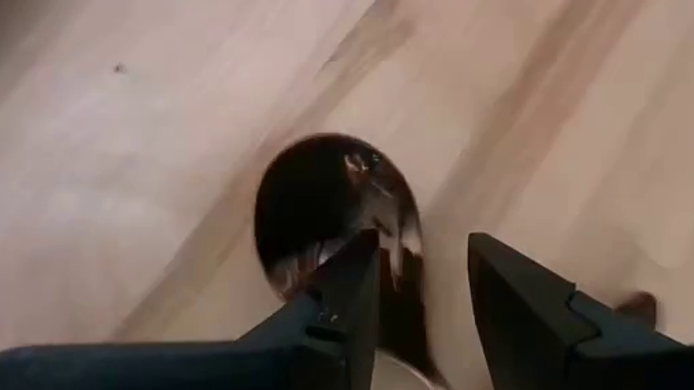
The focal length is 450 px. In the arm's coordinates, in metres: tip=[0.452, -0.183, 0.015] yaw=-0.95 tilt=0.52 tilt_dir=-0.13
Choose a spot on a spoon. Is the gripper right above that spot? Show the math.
Spoon: at (334, 192)
Going straight down, the gripper lands at: (400, 250)
Error right in the picture ~ -0.019 m
Error up in the picture ~ 0.016 m
Picture right, in the arm's axes = (cos(yaw), sin(yaw)) = (cos(-0.95), sin(-0.95)) = (0.582, -0.813)
Picture up, in the arm's axes = (-sin(yaw), cos(yaw)) = (0.813, 0.582)
Move = error right * picture right + error up * picture up = -0.019 * (0.582, -0.813) + 0.016 * (0.813, 0.582) = (0.002, 0.025) m
Target = tip + move = (0.452, -0.183) + (0.002, 0.025) = (0.454, -0.158) m
Length of the move = sqrt(0.002**2 + 0.025**2) = 0.025 m
Lined up (within 0.02 m)? 0.025 >= 0.02, so no
